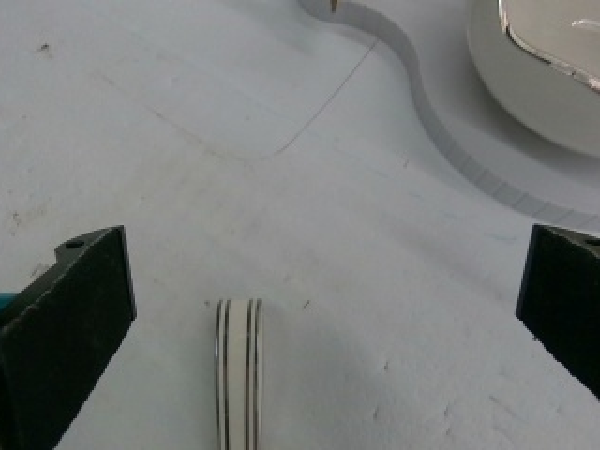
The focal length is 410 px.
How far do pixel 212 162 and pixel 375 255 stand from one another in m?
0.095

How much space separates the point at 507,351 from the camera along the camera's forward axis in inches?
6.95

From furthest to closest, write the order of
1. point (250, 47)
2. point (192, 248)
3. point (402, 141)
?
point (250, 47)
point (402, 141)
point (192, 248)

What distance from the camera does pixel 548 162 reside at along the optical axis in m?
0.195

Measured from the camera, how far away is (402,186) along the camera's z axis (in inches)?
8.07

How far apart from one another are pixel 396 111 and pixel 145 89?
141 millimetres

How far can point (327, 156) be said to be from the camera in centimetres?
21.1

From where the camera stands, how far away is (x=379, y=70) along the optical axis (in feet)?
0.762

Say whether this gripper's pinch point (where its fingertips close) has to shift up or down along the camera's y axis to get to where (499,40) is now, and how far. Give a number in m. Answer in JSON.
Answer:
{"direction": "up", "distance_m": 0.079}

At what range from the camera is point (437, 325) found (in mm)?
180

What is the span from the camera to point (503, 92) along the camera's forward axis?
17.7 centimetres

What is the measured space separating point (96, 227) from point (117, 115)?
6.8cm

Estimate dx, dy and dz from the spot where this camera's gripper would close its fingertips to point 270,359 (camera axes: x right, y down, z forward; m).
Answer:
(-0.016, 0.049, 0.061)

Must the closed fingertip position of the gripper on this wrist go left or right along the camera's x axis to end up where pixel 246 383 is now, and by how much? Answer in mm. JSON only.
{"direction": "left", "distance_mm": 25}

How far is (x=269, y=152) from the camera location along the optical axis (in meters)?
0.212

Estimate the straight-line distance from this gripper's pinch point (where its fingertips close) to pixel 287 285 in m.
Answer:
0.076

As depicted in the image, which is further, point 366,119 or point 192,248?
point 366,119

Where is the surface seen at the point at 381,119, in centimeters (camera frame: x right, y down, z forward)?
(4.3, -5.7, 22.0)

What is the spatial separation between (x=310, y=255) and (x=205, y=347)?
62 millimetres

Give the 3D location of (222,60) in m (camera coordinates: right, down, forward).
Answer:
(-0.046, -0.096, 0.236)

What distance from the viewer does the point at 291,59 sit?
0.236 metres

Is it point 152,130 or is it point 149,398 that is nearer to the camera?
point 149,398

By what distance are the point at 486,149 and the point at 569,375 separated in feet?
0.343

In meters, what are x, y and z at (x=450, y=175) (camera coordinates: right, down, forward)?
(0.075, -0.025, 0.208)

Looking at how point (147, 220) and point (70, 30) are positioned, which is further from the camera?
point (70, 30)

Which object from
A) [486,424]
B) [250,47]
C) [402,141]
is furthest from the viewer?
[250,47]

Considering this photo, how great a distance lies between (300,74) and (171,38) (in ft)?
0.275
